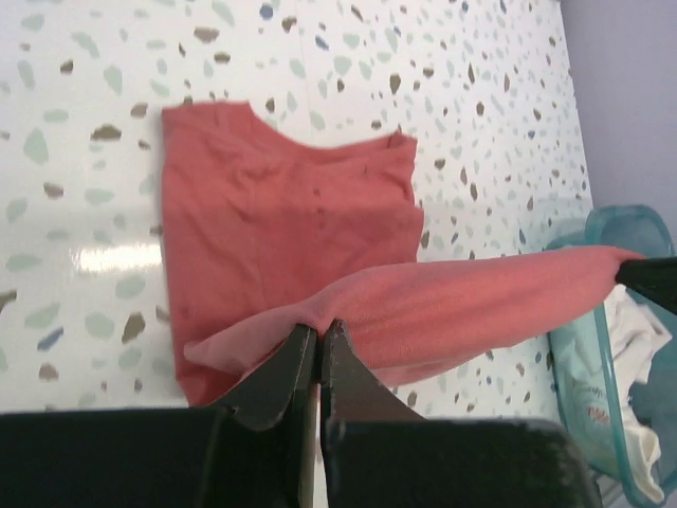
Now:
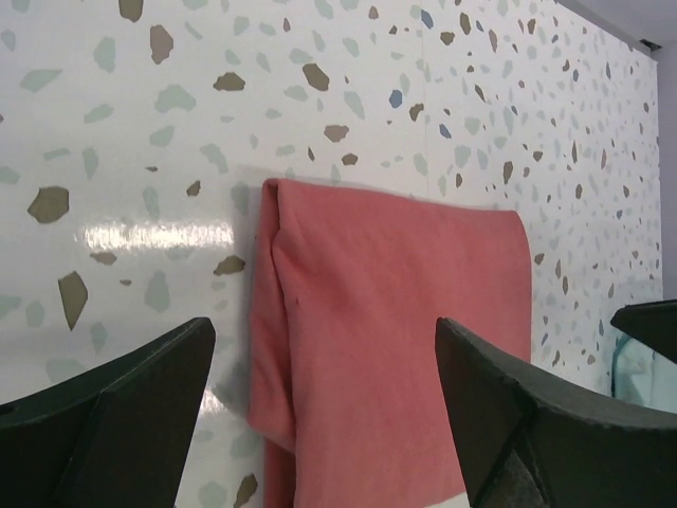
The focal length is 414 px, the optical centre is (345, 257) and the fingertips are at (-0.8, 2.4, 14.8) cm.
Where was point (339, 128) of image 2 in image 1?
[209, 31]
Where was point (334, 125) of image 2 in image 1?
[204, 27]
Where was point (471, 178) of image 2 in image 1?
[354, 86]
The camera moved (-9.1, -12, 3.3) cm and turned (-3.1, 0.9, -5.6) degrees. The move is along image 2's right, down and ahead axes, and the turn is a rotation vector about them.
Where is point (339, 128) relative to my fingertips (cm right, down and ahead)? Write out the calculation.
In image 1: (209, 31)
Lens distortion: small
Without the rotation = (209, 31) rotated by (3.1, -0.9, 5.6) degrees = (222, -13)
Shift in y = -13 - 128 = -141 px
Pixels from centre = -13 - 257 = -270 px
Depth = (focal length * move down - pixels from centre * move ahead) / shift = (414 * (-12) - (-270) * 3.3) / (-141) = (-4968 - (-891)) / (-141) = -4077 / (-141) = 28.9 cm
Right of the camera = (x - centre x) * depth / focal length = (339 - 345) * 28.9 / 414 = -0.4 cm
Down from the camera = (y - centre y) * depth / focal length = (128 - 257) * 28.9 / 414 = -9.0 cm
Offset = (right, down, depth) - fingertips = (-0.4, -9.0, 28.9) - (-0.8, 2.4, 14.8) = (0.4, -11.4, 14.1) cm
Between the fingers? no
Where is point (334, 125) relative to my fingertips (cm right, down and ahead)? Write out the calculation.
In image 1: (204, 27)
Lens distortion: small
Without the rotation = (204, 27) rotated by (3.1, -0.9, 5.6) degrees = (217, -18)
Shift in y = -18 - 125 = -143 px
Pixels from centre = -18 - 257 = -275 px
Depth = (focal length * move down - pixels from centre * move ahead) / shift = (414 * (-12) - (-275) * 3.3) / (-143) = (-4968 - (-907.5)) / (-143) = -4060.5 / (-143) = 28.4 cm
Right of the camera = (x - centre x) * depth / focal length = (334 - 345) * 28.4 / 414 = -0.8 cm
Down from the camera = (y - centre y) * depth / focal length = (125 - 257) * 28.4 / 414 = -9.1 cm
Offset = (right, down, depth) - fingertips = (-0.8, -9.1, 28.4) - (-0.8, 2.4, 14.8) = (0.0, -11.5, 13.6) cm
Between the fingers? no
